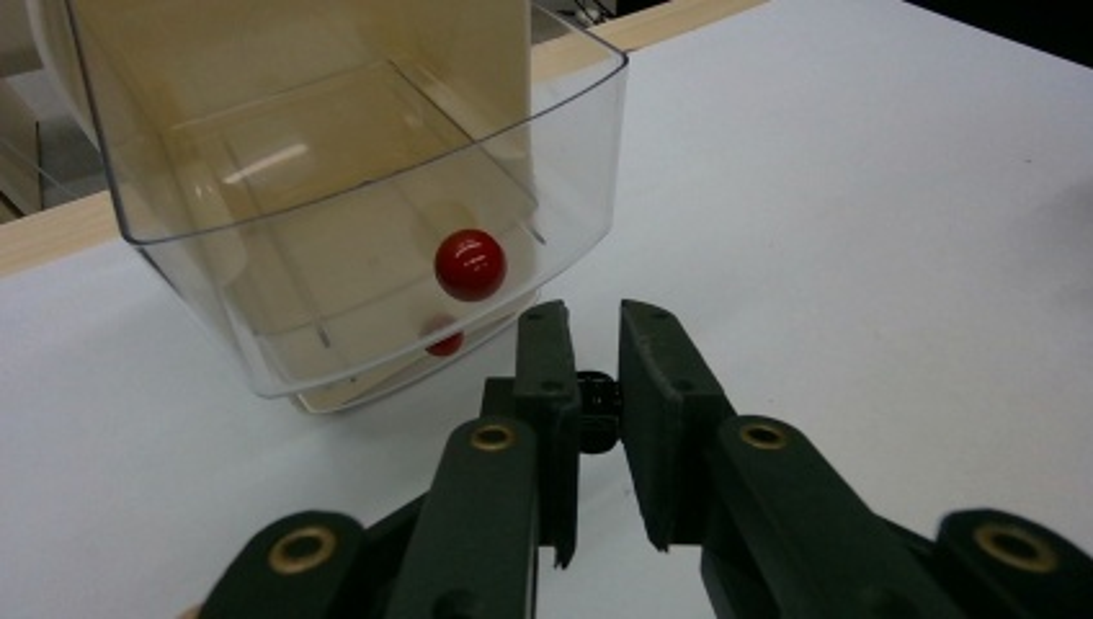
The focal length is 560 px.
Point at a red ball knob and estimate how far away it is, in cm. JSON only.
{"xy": [470, 264], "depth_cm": 13.0}
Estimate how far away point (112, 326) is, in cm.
30.6
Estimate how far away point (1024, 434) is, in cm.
25.7
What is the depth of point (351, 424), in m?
0.27
